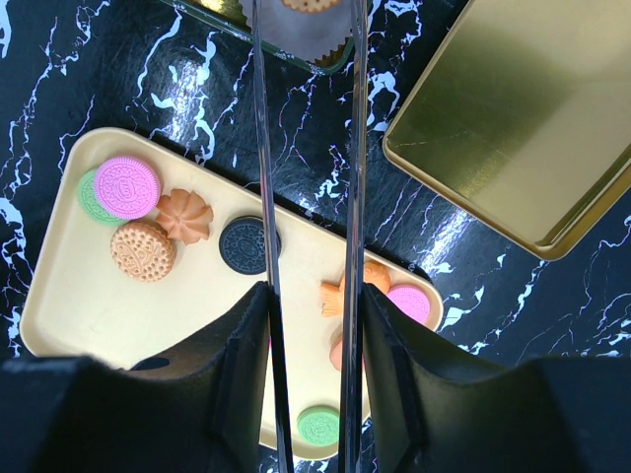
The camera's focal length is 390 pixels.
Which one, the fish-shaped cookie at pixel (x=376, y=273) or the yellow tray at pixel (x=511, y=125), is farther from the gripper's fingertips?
yellow tray
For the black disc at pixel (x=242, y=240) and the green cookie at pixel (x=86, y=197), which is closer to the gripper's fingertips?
black disc
